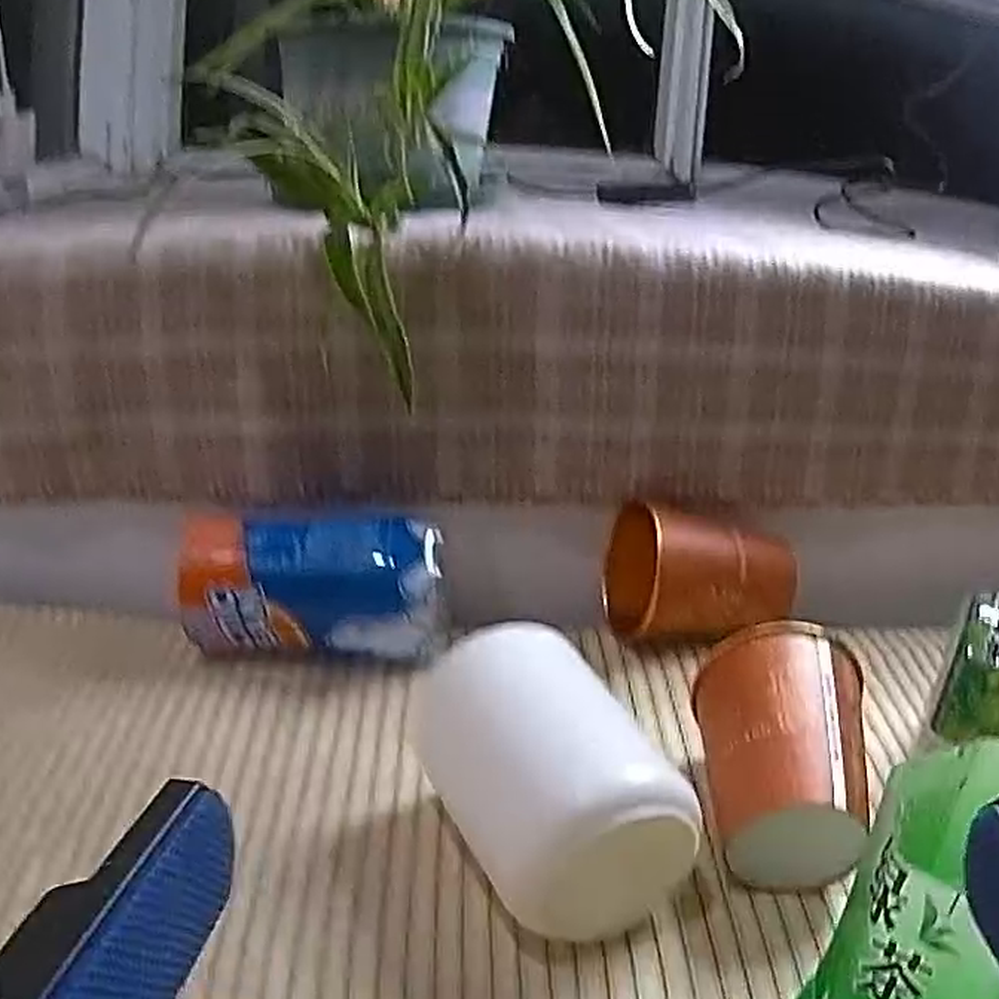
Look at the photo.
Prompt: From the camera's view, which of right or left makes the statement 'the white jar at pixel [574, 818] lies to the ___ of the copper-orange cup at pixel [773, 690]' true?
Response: left

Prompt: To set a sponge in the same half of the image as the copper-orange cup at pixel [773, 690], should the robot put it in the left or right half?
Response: right

